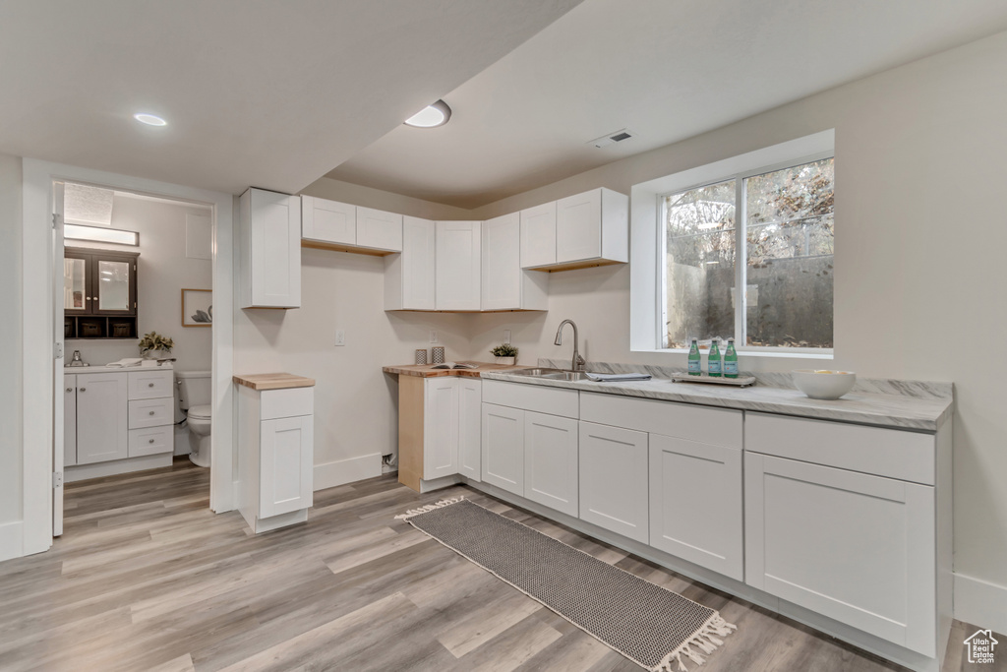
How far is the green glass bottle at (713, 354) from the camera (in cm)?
262.9
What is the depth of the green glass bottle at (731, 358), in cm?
255.7
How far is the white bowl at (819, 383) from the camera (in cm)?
189.3
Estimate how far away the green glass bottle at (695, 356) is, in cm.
267.8
